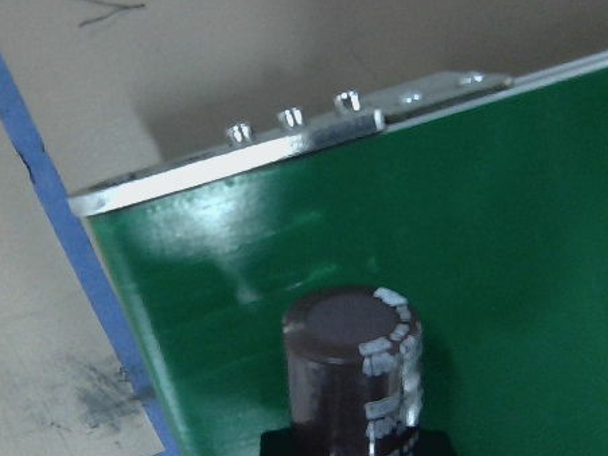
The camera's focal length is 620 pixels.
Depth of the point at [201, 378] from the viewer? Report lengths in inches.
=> Approx. 6.5 in
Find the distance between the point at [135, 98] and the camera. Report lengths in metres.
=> Approx. 0.219 m
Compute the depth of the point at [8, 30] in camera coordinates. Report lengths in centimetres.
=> Approx. 21.2 cm
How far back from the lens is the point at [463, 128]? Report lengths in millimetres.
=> Approx. 153 mm
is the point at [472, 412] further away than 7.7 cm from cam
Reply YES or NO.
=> YES
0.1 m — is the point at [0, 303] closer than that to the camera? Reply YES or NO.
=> NO
